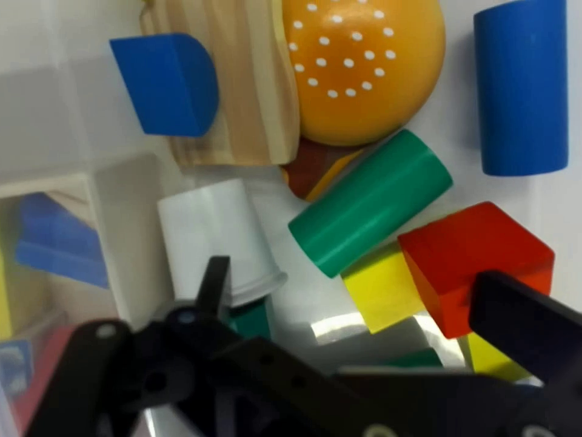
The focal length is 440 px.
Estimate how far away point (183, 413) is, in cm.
11.2
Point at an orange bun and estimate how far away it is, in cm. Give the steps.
Location: (366, 43)
Edge pixels: (295, 72), (439, 72)
Span in pixels = 439 - 295 = 144 px
Actual span ≈ 5.1 cm
Distance = focal length · actual span / span in pixels = 440 · 5.1 / 144 = 15.6 cm
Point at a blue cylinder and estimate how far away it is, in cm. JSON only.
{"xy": [522, 26], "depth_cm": 15.2}
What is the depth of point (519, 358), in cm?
13.1
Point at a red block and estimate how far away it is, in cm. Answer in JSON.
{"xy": [476, 241], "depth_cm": 16.3}
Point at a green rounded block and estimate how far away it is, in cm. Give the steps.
Location: (401, 178)
Edge pixels: (306, 254), (433, 152)
Span in pixels = √((433 - 306)² + (254 - 152)²) = 163 px
Actual span ≈ 5.8 cm
Distance = focal length · actual span / span in pixels = 440 · 5.8 / 163 = 15.7 cm
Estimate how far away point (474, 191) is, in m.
0.199
